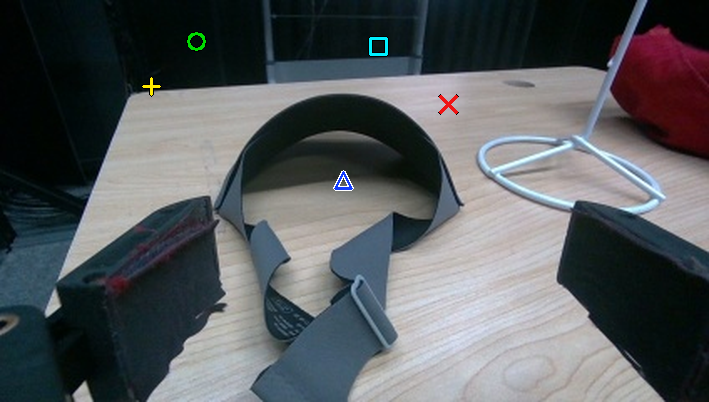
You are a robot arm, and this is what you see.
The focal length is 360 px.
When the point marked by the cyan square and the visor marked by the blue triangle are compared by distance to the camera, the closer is the visor marked by the blue triangle.
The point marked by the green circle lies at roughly 151 cm from the camera.
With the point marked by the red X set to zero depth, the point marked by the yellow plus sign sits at 128 cm.
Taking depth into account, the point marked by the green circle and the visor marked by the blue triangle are 154 cm apart.
